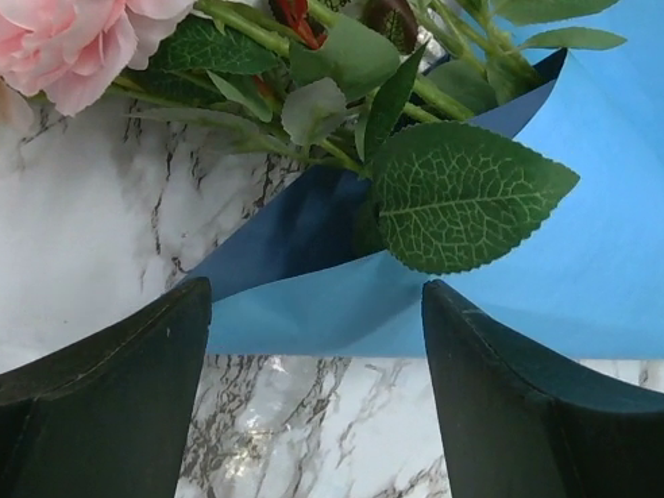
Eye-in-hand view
- Estimate, in the real 3D scene, the distance from the spot at pixel (535, 23) to the spot at pixel (72, 138).
A. 33.9 centimeters B. 16.0 centimeters C. 7.5 centimeters D. 71.7 centimeters
- B. 16.0 centimeters
- For this image, is the camera closer to the spot at pixel (613, 282) or not, when compared with the spot at pixel (505, 408)?
A. Yes B. No
- B. No
- Does the spot at pixel (656, 278) sit beyond the 34 centimeters mark from the camera?
A. No B. Yes
- A. No
- How far from the camera would you say the spot at pixel (147, 428) is?
A. 5.8 centimeters B. 10.3 centimeters
- B. 10.3 centimeters
- Taking depth into account, what's the distance between the spot at pixel (656, 278) and the spot at pixel (147, 428)?
A. 11.9 centimeters B. 30.5 centimeters C. 19.1 centimeters
- C. 19.1 centimeters
- For this image, determine the depth of the spot at pixel (535, 23).
A. 11.8 centimeters B. 8.1 centimeters C. 17.2 centimeters D. 5.5 centimeters
- C. 17.2 centimeters
- How much is the distance from the spot at pixel (613, 282) to the spot at pixel (189, 209)?
A. 15.4 centimeters B. 22.3 centimeters
- A. 15.4 centimeters
- From this vantage point, how far off is the spot at pixel (72, 138)?
A. 17.6 centimeters B. 31.6 centimeters
- A. 17.6 centimeters
